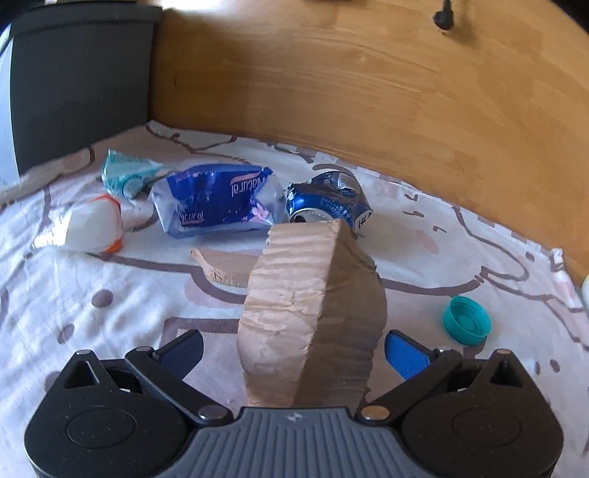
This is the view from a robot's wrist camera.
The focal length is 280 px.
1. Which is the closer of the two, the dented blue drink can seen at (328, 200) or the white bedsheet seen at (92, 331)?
white bedsheet
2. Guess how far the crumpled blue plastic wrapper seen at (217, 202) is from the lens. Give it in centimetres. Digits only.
26.9
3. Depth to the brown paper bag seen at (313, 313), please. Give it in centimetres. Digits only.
10.9
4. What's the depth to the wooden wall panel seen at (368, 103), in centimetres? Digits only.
38.5
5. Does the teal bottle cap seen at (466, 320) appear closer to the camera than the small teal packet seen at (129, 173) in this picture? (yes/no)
yes
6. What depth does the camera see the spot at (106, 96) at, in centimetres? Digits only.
38.5
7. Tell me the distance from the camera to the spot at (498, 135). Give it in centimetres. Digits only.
32.1
